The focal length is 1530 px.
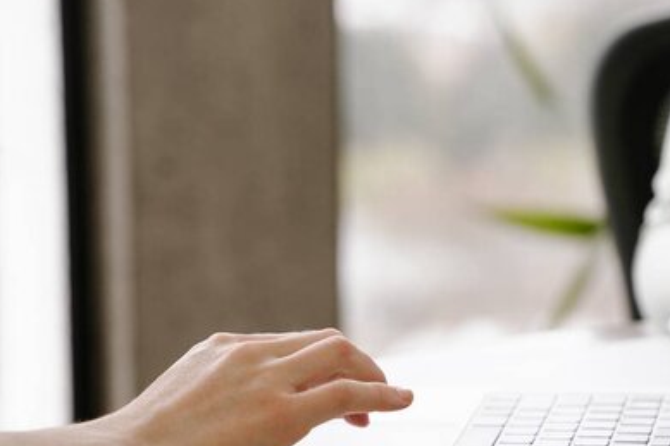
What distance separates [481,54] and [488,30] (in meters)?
0.05

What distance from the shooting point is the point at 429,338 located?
125 inches

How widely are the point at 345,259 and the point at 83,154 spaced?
58 centimetres

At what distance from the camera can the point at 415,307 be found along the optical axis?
3170 millimetres

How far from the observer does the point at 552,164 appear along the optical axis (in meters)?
3.22

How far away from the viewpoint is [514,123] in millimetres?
3173

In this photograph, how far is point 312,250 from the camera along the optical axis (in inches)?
104

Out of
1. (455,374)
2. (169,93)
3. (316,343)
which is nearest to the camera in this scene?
(316,343)

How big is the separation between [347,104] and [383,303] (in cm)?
42

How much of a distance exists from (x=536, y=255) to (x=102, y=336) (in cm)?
114

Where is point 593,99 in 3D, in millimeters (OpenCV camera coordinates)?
(298, -143, 1760)

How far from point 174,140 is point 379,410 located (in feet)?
5.24

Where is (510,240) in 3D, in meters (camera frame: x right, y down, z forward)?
(0.37, 0.04, 3.21)

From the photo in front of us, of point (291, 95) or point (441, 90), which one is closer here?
point (291, 95)

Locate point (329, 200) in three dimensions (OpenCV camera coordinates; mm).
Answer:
(-9, -38, 2646)

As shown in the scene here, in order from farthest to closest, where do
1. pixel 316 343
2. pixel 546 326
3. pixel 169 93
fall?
1. pixel 546 326
2. pixel 169 93
3. pixel 316 343

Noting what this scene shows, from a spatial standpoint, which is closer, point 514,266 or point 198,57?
point 198,57

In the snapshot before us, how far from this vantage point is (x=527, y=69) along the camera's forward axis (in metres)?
2.71

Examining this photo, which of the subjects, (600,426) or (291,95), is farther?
(291,95)

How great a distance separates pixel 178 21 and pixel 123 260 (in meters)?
0.38

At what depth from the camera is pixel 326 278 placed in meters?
2.65

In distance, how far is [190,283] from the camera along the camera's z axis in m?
2.48

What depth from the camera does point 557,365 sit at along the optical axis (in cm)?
126
